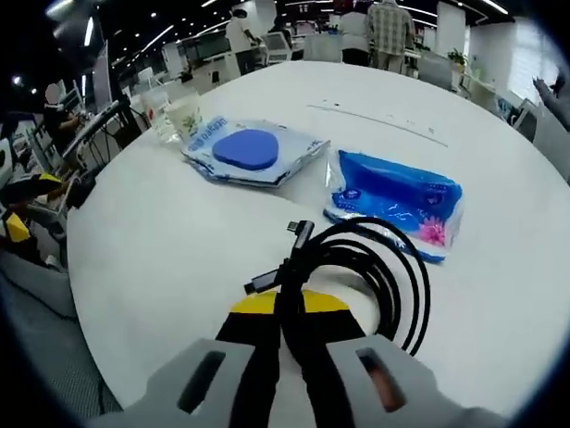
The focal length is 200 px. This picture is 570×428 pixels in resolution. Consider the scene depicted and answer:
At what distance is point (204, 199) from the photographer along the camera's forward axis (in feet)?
0.737

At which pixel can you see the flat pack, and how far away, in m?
(254, 149), 0.253 m

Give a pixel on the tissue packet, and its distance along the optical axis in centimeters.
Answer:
(395, 202), 17.0 centimeters

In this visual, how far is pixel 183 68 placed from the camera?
3692 mm

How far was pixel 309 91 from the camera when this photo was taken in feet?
1.389

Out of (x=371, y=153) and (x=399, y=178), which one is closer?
(x=399, y=178)

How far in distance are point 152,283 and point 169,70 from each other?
609.4 centimetres

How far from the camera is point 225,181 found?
24.0cm

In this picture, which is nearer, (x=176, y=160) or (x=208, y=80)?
(x=176, y=160)

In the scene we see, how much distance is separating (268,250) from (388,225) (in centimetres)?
10.3

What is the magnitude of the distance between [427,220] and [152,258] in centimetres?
29.5

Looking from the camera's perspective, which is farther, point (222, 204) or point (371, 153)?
point (371, 153)

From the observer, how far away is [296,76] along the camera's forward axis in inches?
21.61

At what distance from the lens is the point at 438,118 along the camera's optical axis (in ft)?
1.012

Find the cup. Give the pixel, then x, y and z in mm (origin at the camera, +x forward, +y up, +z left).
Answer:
(184,114), at (275, 172, 176)

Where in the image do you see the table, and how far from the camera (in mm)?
[174,259], 177 mm

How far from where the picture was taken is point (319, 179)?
0.723 ft

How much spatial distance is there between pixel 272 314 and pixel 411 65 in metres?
2.850

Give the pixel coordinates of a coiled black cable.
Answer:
[360,259]

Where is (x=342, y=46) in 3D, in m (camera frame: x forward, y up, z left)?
(1.470, 1.813, -0.621)

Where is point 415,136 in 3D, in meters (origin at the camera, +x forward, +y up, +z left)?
(0.262, 0.132, -0.225)

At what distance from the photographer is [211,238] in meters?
0.188
